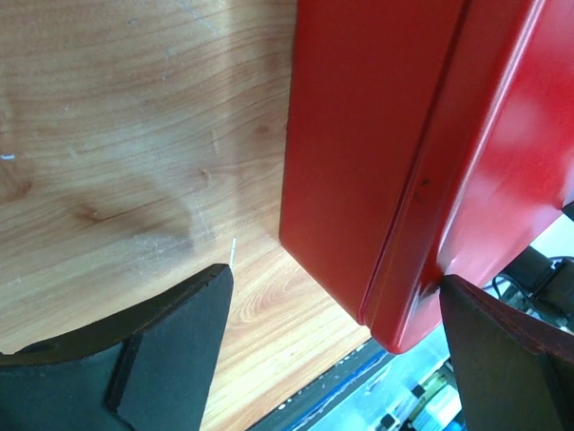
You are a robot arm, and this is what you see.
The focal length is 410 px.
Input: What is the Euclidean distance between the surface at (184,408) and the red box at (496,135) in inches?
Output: Best guess: 4.1in.
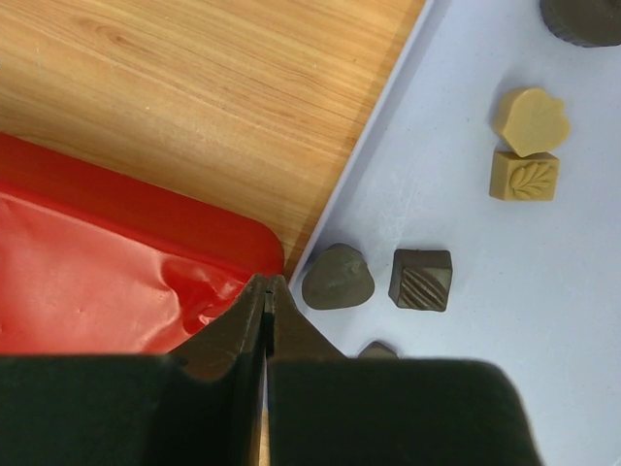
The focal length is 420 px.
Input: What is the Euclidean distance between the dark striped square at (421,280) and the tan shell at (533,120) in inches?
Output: Best guess: 3.2in.
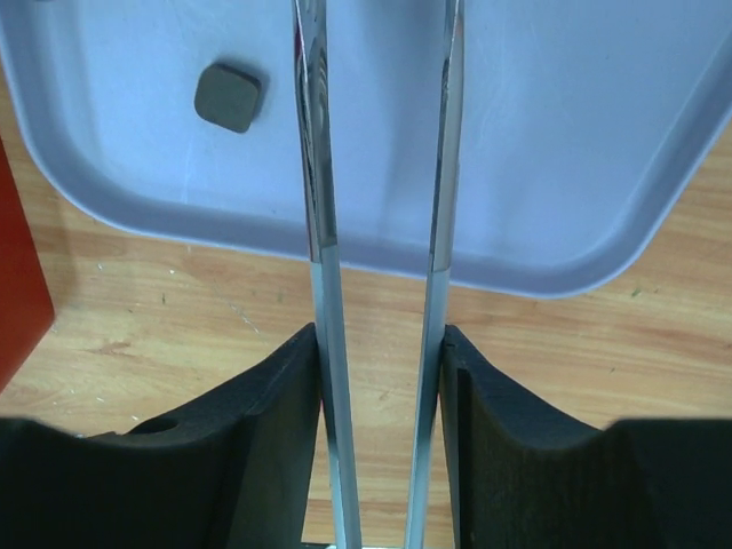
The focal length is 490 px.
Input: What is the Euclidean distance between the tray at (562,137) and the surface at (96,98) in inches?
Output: Best guess: 6.2in.
